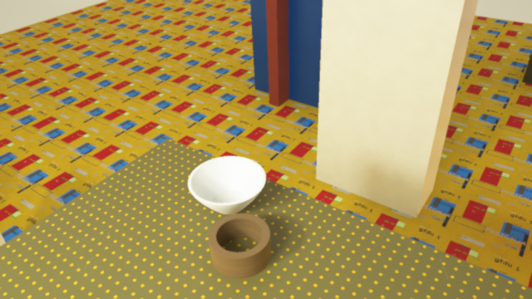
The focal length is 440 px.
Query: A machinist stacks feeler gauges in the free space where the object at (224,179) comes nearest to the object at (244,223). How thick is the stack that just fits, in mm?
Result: 15
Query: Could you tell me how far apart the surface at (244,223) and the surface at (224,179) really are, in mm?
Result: 143
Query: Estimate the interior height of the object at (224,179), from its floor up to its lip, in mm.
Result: 53
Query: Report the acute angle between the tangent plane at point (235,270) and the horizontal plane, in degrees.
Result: 90
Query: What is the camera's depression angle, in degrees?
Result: 35
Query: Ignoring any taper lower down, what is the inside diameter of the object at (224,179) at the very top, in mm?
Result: 135
